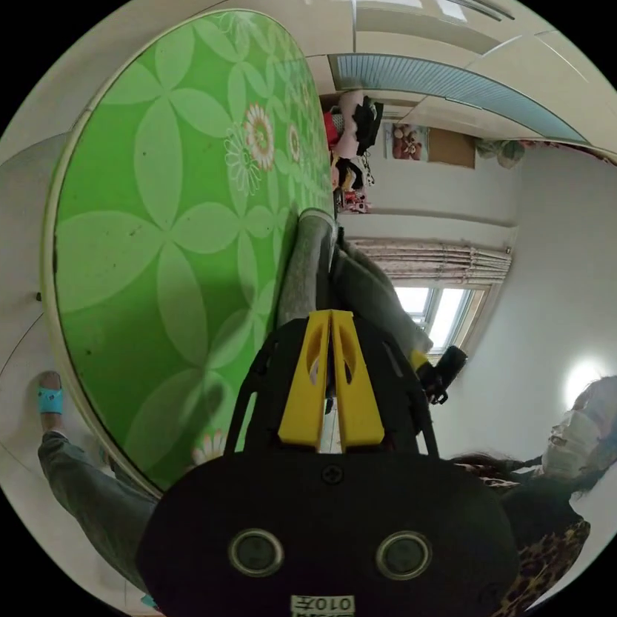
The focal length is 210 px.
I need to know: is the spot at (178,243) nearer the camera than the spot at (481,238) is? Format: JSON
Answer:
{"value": true}
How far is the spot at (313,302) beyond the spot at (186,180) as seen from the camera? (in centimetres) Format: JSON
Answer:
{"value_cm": 18.0}
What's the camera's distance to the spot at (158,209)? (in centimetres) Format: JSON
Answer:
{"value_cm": 9.1}
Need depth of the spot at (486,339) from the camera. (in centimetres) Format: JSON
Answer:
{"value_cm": 275.4}
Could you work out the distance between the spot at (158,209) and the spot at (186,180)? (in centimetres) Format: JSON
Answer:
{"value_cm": 3.2}
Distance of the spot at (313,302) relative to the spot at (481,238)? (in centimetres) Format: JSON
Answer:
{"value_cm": 333.3}
